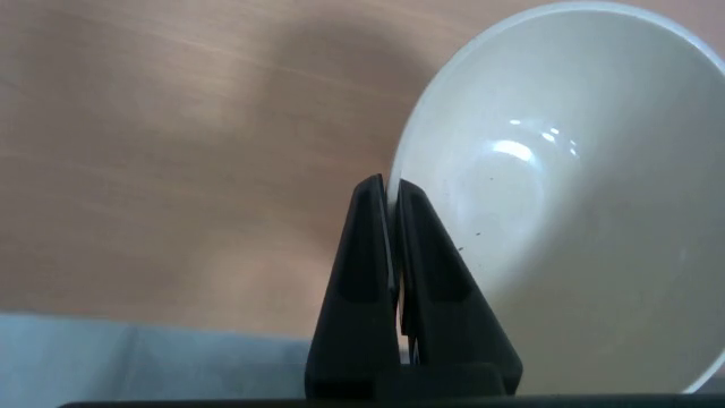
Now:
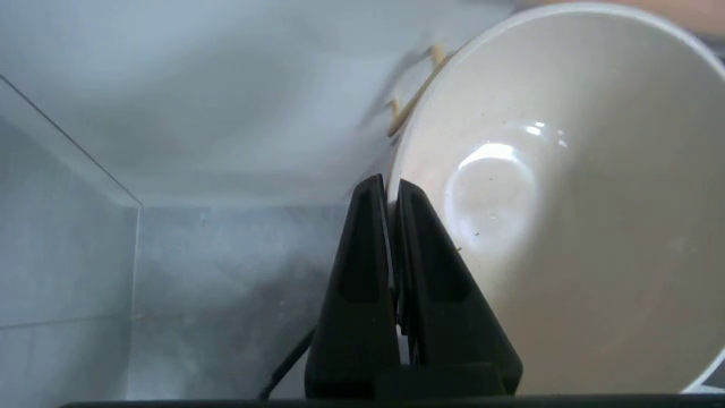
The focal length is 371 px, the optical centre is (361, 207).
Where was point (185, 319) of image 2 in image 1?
out of view
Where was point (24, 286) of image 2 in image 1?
out of view
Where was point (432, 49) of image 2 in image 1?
hidden
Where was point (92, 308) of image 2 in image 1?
out of view
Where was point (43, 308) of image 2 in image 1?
out of view
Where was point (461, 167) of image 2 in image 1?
moved
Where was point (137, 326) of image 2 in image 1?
out of view
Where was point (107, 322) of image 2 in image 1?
out of view
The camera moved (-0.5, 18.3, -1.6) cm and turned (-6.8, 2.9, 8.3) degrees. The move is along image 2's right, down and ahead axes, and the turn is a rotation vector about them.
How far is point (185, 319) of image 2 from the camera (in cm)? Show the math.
Same point in image 1: out of view, so can't triangulate
Depth by eye ≈ 79.1 cm
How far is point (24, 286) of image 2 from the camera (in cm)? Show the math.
Same point in image 1: out of view, so can't triangulate
Depth by eye ≈ 39.4 cm
